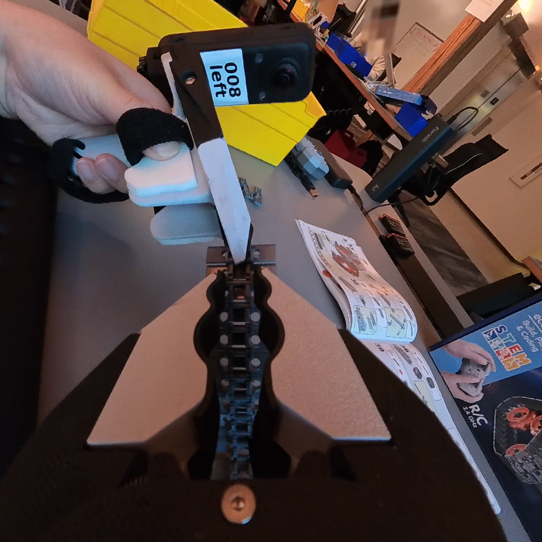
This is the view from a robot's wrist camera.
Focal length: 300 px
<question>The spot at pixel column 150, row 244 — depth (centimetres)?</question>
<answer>Around 24.6cm.</answer>
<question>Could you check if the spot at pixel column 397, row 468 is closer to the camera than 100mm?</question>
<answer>Yes.</answer>
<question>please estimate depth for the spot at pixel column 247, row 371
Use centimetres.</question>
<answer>Around 13.7cm.</answer>
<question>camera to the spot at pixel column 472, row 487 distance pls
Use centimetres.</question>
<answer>I'd say 5.6cm.</answer>
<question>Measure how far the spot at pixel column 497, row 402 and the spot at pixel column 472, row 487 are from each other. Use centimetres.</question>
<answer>My estimate is 37.2cm.</answer>
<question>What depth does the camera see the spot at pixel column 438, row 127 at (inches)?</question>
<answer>The spot at pixel column 438, row 127 sits about 24.7in away.</answer>
